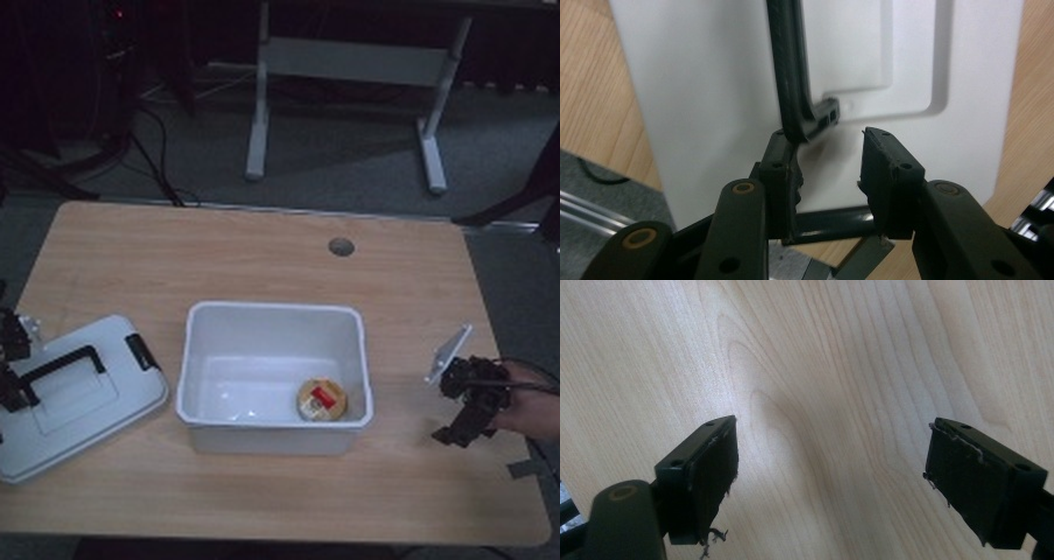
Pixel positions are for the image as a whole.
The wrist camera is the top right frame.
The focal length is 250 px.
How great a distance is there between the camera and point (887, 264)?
17.3cm

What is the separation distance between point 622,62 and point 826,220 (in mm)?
133

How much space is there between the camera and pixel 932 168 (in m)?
0.129

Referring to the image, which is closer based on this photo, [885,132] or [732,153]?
[885,132]

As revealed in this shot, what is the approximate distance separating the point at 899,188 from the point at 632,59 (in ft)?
0.397

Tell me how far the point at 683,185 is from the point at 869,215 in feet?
0.316

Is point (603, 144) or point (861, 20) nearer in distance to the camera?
point (861, 20)

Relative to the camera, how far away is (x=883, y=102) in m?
0.123

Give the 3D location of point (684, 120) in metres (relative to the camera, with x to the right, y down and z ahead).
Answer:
(-0.057, -0.009, 0.119)

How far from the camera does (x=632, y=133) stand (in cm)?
14.0

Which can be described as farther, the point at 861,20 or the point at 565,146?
the point at 565,146

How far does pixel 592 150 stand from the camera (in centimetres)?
14.1

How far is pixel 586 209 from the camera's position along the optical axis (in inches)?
30.24

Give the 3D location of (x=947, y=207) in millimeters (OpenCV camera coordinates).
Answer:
(36, 17, 64)

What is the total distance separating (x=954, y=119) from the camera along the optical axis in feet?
0.402

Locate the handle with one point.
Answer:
(791, 76)

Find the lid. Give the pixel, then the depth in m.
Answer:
(706,88), 0.116 m

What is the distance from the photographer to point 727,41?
0.365 ft

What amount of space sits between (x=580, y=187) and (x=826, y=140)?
939mm
